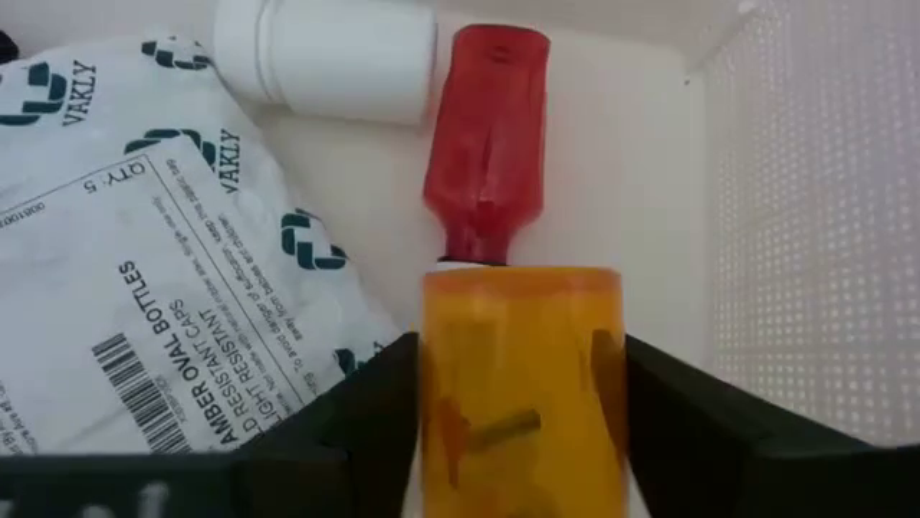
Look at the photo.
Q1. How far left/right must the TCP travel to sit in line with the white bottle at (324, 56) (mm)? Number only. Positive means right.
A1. -56

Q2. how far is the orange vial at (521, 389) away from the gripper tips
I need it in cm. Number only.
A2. 2.9

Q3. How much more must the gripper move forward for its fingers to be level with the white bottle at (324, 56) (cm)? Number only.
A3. 6.8

